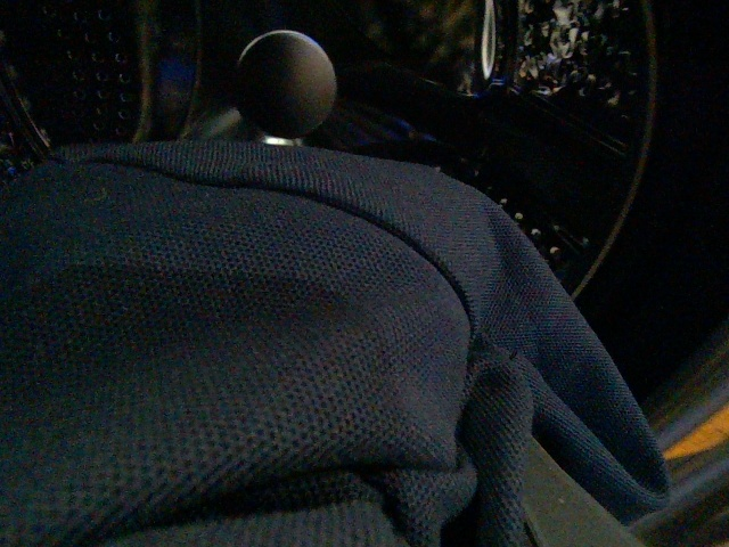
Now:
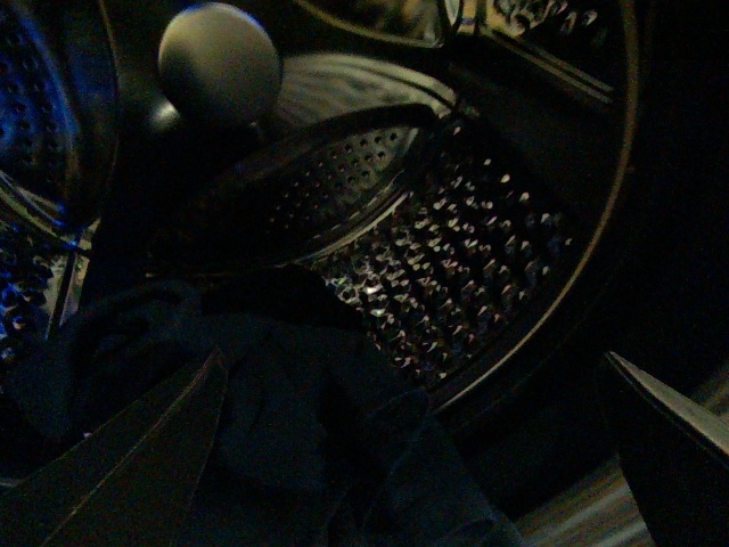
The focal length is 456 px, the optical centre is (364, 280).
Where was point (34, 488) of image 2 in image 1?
on the gripper
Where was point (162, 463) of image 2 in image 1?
on the gripper
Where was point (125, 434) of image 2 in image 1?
on the gripper
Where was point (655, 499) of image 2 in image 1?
on the gripper
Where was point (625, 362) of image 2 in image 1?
on the gripper
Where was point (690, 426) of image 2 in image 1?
on the gripper
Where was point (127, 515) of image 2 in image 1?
on the gripper
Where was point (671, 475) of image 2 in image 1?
on the gripper
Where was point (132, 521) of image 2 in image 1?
on the gripper
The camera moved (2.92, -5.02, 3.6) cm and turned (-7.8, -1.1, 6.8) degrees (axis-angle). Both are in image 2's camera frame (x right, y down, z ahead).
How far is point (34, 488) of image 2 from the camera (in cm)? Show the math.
Match in image 1: it moves with the camera, so can't triangulate
Depth ≈ 6.2 cm
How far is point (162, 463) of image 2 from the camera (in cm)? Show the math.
Match in image 1: it moves with the camera, so can't triangulate
Depth ≈ 7.7 cm
